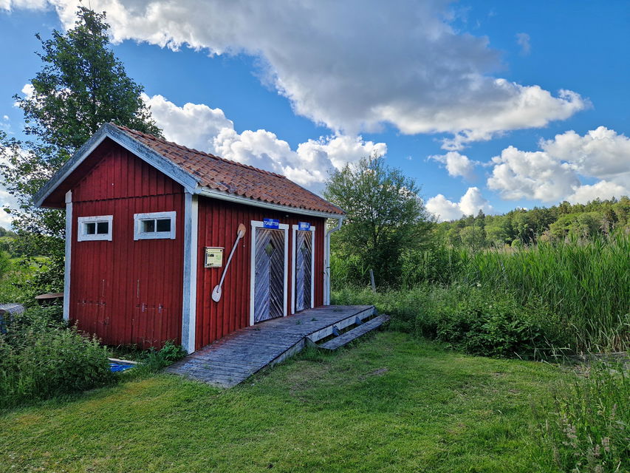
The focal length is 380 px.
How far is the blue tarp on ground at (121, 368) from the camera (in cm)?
589.5
